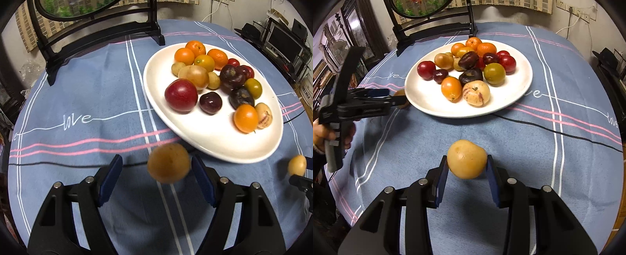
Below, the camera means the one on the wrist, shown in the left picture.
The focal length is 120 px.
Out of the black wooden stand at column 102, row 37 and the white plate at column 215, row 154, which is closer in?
The white plate is closest.
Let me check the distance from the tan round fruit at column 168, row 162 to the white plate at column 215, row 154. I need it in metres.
Best guess: 0.045 metres.
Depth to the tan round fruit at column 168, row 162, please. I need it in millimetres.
Somewhere near 107 millimetres.
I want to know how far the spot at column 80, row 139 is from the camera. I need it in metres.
It's about 0.142 metres away.
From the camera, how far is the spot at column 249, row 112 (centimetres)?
The spot at column 249, row 112 sits about 11.7 centimetres away.
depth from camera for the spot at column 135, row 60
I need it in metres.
The spot at column 135, row 60 sits about 0.235 metres away.
